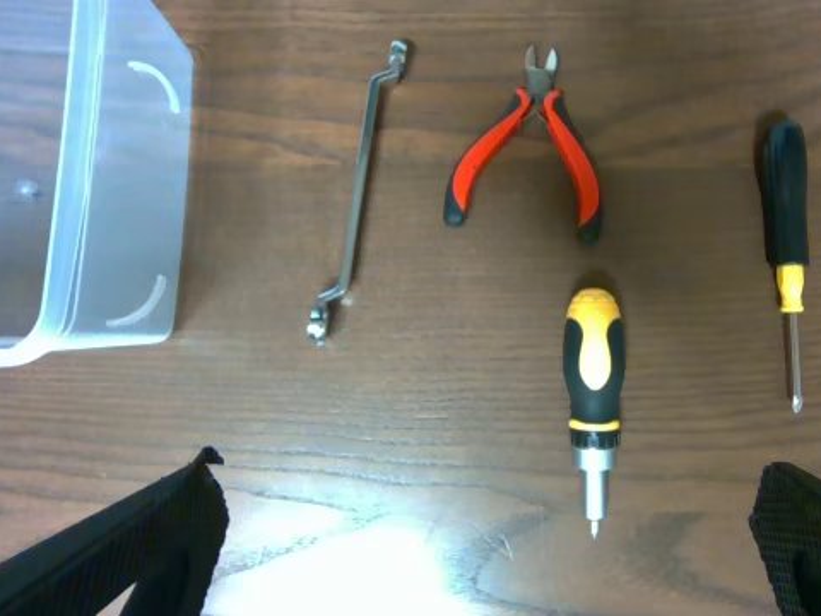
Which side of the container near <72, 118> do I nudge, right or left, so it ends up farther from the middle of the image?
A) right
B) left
A)
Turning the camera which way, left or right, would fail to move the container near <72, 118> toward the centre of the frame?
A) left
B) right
B)
